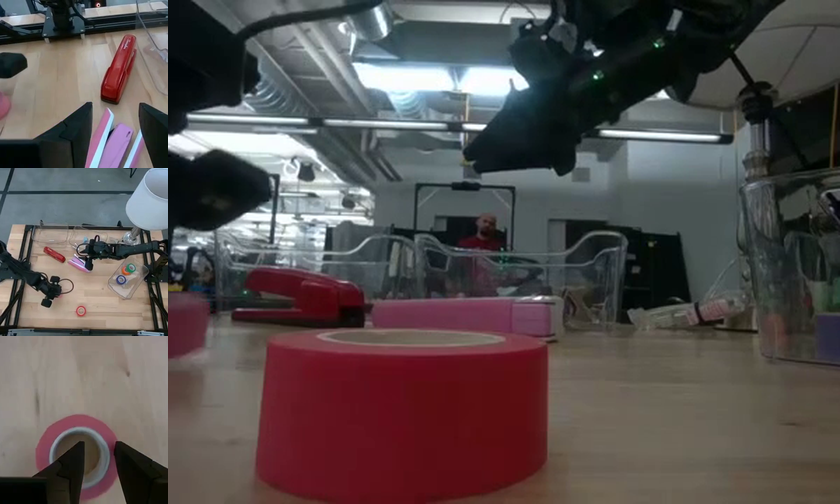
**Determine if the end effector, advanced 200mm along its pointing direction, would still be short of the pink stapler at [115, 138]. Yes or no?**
No.

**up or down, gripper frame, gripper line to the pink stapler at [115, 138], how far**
Down by 102mm.

